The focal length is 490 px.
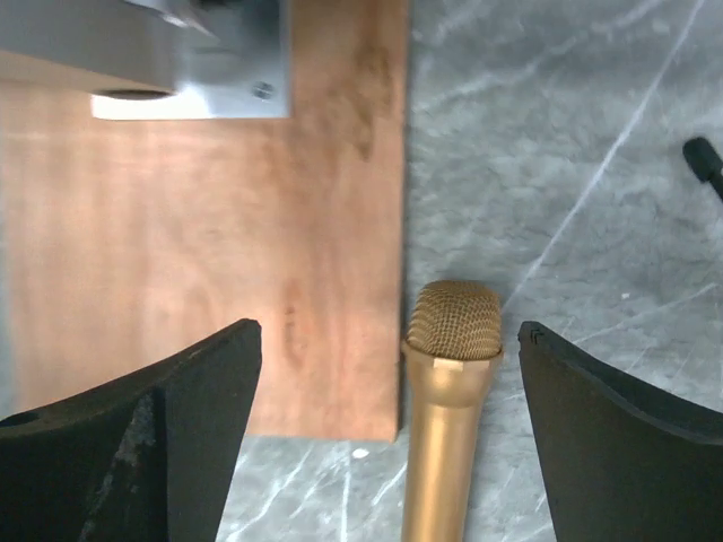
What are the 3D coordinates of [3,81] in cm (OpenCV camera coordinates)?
(-18.9, -10.1, 27.6)

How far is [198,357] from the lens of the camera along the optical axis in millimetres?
114

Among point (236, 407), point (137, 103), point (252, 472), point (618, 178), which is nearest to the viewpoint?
point (236, 407)

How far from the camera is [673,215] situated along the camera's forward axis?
0.785 ft

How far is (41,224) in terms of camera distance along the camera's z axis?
0.930 feet

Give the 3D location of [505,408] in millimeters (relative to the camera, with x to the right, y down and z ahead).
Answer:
(80, 77, 267)

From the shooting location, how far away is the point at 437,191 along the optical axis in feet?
0.846

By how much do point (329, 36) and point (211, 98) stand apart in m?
0.067

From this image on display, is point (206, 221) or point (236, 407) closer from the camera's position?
point (236, 407)

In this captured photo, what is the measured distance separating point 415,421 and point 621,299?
0.127m

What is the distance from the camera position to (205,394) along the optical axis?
113 mm

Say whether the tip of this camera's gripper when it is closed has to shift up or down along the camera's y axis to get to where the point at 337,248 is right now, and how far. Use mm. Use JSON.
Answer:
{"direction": "up", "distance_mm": 30}

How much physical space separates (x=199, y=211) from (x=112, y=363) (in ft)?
0.332

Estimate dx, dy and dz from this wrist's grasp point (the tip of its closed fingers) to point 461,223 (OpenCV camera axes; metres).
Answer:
(0.045, -0.044, 0.109)

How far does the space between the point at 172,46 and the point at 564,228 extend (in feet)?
0.657

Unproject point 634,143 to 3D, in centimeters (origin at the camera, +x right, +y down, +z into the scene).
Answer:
(14.0, -6.5, 23.8)

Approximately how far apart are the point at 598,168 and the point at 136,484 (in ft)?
0.791

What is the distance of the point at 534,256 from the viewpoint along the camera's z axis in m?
0.254

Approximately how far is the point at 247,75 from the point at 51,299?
0.167m

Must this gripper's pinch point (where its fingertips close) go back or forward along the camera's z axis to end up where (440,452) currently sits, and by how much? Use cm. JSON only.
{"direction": "forward", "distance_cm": 8.8}

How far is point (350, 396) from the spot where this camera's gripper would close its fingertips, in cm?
12.9

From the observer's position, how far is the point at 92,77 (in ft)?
0.560

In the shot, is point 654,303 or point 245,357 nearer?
point 245,357

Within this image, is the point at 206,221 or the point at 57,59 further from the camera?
the point at 206,221

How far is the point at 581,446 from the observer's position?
9.2cm

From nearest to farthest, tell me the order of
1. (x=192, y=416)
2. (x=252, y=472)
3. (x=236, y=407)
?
1. (x=192, y=416)
2. (x=236, y=407)
3. (x=252, y=472)

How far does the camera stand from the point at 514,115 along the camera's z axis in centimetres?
24.6
